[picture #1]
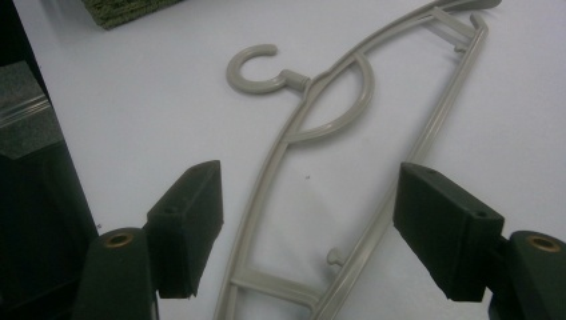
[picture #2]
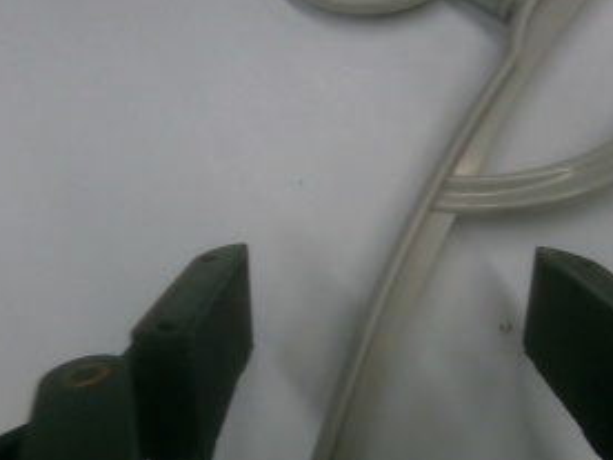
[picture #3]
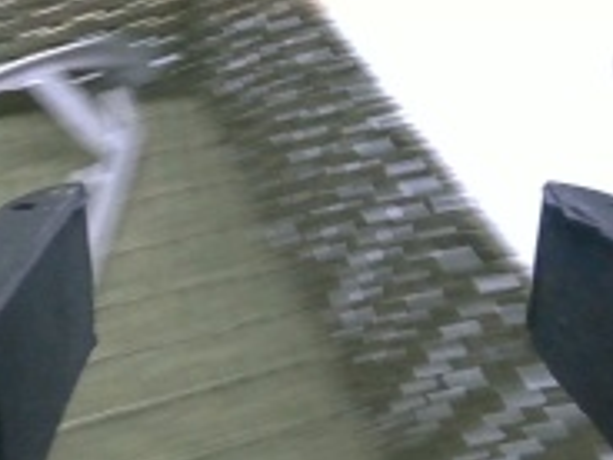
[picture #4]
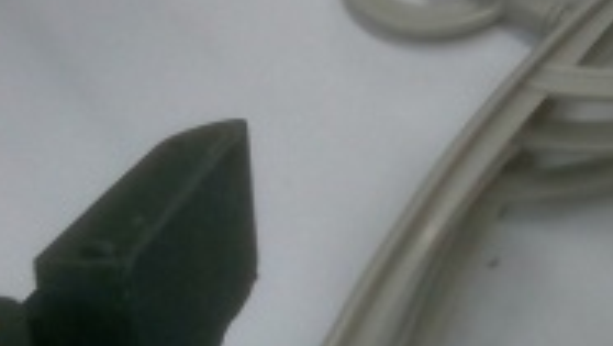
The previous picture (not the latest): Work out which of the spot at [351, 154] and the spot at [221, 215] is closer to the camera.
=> The spot at [351, 154]
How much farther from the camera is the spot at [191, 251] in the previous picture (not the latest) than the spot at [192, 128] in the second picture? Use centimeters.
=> 18.3cm
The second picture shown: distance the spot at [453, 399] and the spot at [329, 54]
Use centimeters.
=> Approx. 9.5cm
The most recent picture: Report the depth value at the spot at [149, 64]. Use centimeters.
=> Approx. 23.5cm
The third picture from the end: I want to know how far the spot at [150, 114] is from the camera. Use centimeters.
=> Approx. 13.7cm
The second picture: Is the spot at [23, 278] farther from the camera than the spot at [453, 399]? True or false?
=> True
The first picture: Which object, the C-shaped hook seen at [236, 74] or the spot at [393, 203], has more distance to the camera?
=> The C-shaped hook seen at [236, 74]
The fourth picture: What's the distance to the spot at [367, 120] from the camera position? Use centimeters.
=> Approx. 20.7cm
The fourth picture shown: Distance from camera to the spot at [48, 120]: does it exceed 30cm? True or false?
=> False
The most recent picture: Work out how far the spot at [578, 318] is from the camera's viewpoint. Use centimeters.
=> Approx. 16.6cm
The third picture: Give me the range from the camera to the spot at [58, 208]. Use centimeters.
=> Approx. 9.0cm
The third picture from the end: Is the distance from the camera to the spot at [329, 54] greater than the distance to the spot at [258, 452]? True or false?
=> True
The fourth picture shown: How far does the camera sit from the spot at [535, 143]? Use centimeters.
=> Approx. 17.1cm
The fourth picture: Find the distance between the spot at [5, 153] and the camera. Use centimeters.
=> Approx. 23.0cm
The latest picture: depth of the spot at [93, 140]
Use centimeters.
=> Approx. 22.5cm
